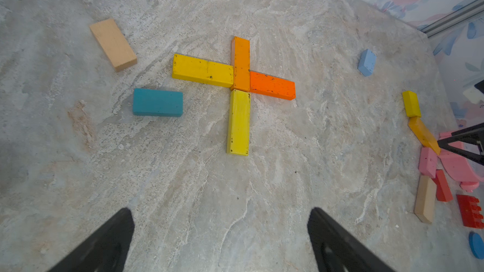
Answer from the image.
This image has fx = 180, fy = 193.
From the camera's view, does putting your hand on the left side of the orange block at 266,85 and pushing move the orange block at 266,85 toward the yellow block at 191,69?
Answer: no
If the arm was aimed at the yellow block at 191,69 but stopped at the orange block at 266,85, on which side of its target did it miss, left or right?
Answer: right
